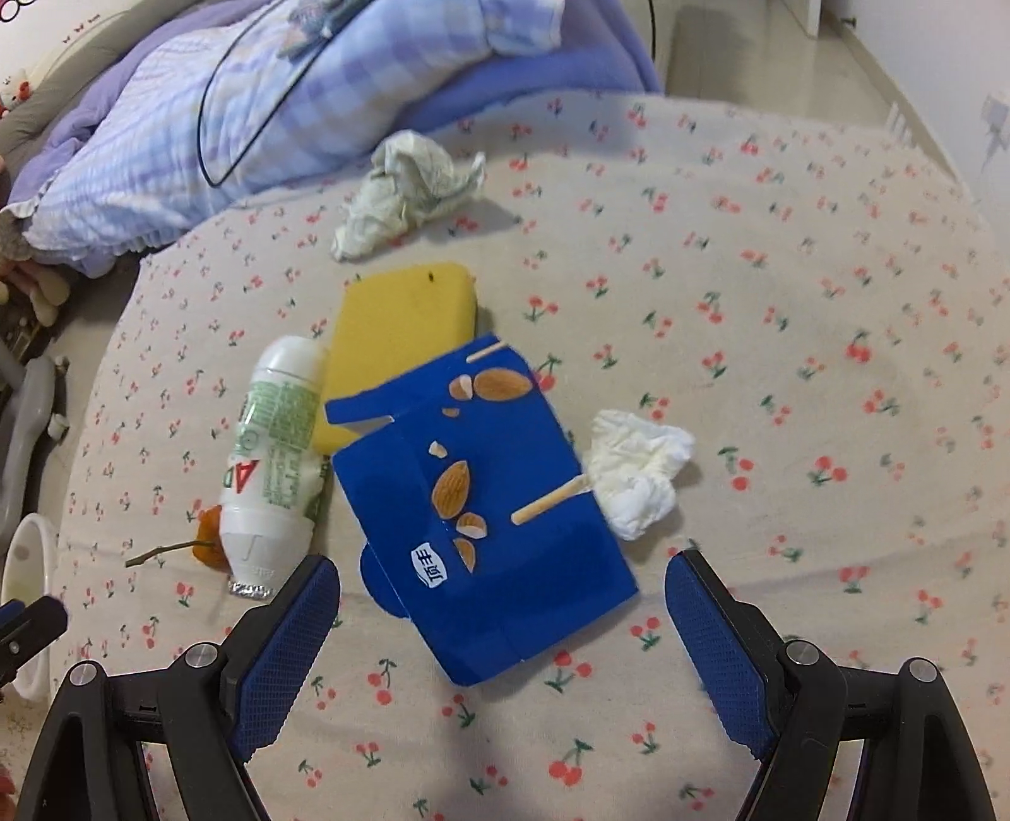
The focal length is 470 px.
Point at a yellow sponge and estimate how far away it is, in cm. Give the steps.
Position in the image: (398, 320)
Endpoints: (322, 387), (464, 267)
Apparent span = sqrt((464 - 322)**2 + (387 - 267)**2) = 186 px
Real span ~ 8.0 cm
Distance = focal length * real span / apparent span = 470 * 8.0 / 186 = 20.2 cm
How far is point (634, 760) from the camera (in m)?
0.13
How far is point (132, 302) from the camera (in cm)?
35.8
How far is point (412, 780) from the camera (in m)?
0.14
